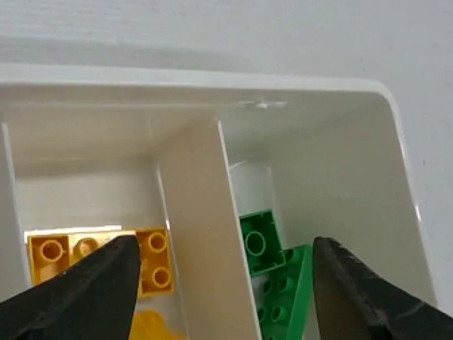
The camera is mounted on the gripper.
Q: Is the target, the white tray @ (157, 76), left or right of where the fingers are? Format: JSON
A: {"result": "left"}
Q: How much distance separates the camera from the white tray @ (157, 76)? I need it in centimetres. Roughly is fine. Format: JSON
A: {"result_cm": 18}
